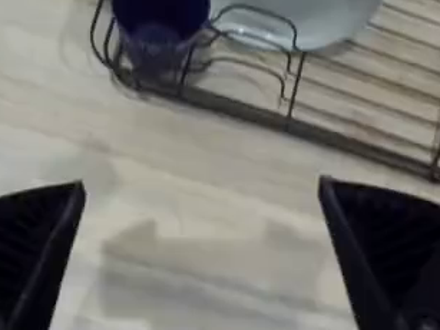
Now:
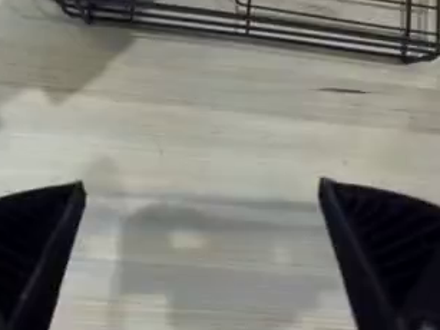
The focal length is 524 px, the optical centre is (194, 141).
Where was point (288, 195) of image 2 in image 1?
[299, 294]
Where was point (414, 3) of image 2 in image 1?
out of view
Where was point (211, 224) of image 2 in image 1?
[218, 309]
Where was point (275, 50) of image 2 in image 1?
[310, 148]
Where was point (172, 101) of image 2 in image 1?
[202, 179]
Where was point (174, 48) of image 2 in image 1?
[213, 128]
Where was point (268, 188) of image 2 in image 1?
[280, 283]
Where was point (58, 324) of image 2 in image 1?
out of view
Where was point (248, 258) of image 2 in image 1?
out of view
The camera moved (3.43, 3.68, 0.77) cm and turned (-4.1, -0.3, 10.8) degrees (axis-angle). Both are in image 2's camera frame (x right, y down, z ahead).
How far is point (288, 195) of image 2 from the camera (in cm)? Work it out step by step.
Match in image 1: (299, 294)
Lens distortion: small
Corrected for the turn = (299, 294) rotated by (4.1, 0.3, -10.8) degrees = (323, 232)
Shift in y = 232 - 195 = 37 px
Pixels from centre = 232 - 141 = 91 px
Depth = (focal length · move down - pixels from centre · move ahead) / shift = (524 · 3.68 - 91 · 0.77) / 37 = (1928.32 - 70.07) / 37 = 1858.25 / 37 = 50.2 cm
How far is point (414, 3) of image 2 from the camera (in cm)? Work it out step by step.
Match in image 1: out of view, so can't triangulate
Estimated depth ≈ 53.4 cm
